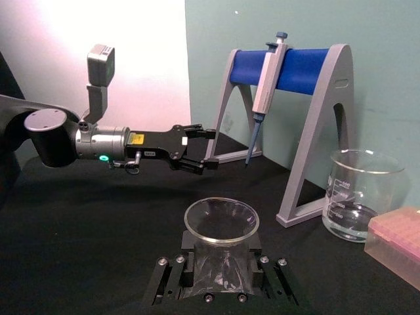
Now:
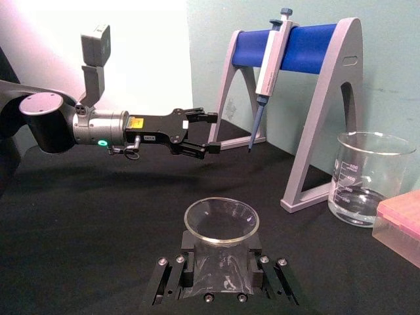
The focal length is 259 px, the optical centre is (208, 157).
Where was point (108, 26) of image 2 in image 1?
[113, 49]
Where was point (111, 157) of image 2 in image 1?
[112, 171]
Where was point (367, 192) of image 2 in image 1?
[359, 208]
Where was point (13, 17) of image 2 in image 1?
[18, 32]
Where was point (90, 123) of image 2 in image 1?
[93, 138]
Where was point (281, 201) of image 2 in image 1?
[277, 215]
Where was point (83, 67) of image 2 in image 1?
[87, 86]
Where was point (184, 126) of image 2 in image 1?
[183, 143]
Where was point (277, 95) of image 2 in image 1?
[273, 112]
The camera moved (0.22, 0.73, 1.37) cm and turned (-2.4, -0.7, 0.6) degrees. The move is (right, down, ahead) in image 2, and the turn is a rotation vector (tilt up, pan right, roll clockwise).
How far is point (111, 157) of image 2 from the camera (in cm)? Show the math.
Match in image 1: (112, 171)
Lens distortion: small
Without the rotation = (112, 171) rotated by (2.4, 0.7, -0.6) degrees = (116, 161)
Parallax in x = 116 - 111 = 5 px, too small to triangulate
Depth: about 62.3 cm
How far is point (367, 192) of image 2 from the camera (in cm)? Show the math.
Match in image 1: (359, 208)
Lens distortion: small
Without the rotation = (359, 208) rotated by (2.4, 0.7, -0.6) degrees = (363, 196)
Parallax in x = 363 - 367 = -4 px, too small to triangulate
Depth: about 34.8 cm
